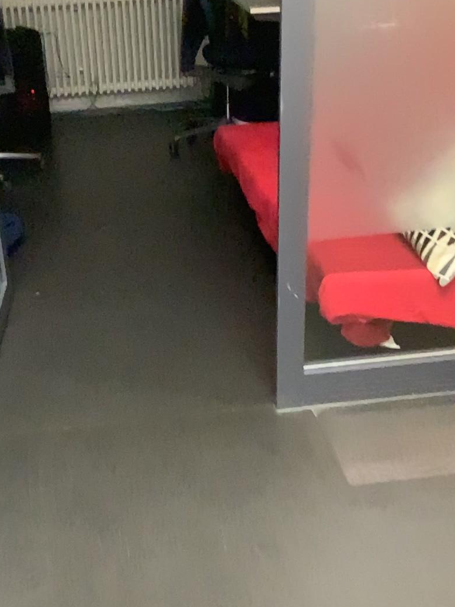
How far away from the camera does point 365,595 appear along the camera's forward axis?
6.58 ft

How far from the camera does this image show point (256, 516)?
2277 mm

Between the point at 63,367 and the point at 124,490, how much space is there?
72cm

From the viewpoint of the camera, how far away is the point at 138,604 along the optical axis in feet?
6.55

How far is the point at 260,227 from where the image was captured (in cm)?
353

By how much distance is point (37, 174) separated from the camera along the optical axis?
16.1ft

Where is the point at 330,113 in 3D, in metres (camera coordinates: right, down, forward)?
(0.26, -0.48, 2.40)

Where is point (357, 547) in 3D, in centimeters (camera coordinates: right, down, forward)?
(30, 57, 216)

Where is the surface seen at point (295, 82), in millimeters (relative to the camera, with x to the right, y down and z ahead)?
(169, -550, 2390)

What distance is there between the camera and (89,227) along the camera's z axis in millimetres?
4230

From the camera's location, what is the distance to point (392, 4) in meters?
2.31

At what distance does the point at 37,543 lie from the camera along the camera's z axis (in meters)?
2.20

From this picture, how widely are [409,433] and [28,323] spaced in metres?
1.43

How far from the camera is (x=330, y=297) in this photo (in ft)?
8.95
